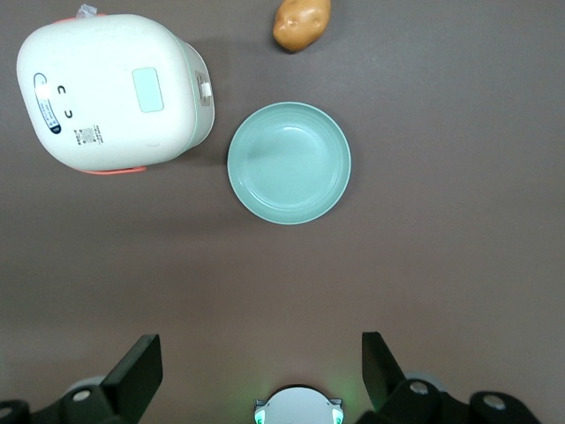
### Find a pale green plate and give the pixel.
[290, 162]

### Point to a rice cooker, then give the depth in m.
[111, 93], 0.362m

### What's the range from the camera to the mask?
I can't spot any mask.

